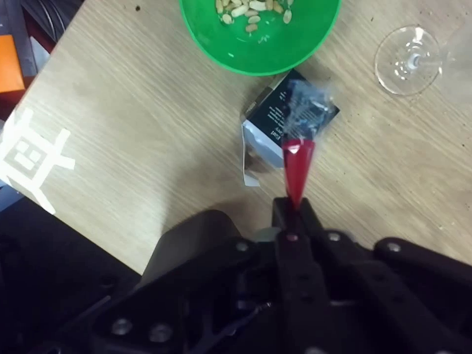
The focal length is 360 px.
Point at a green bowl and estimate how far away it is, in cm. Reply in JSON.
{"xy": [262, 53], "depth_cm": 39.8}
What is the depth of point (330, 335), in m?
0.074
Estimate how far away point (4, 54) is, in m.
0.535
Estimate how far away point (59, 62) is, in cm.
41.7
